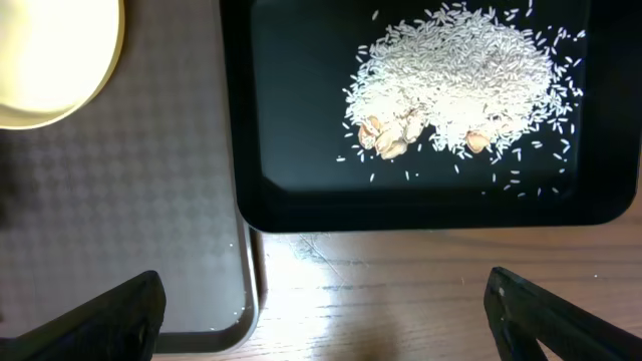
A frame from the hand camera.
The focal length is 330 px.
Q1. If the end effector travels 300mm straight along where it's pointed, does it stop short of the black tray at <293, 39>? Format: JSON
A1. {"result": false}

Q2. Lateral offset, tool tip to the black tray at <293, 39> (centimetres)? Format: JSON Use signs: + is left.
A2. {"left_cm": 2.0}

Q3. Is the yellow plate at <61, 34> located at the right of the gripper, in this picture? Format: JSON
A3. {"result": false}

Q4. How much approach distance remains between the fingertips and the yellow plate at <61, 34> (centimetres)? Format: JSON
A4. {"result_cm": 21.2}

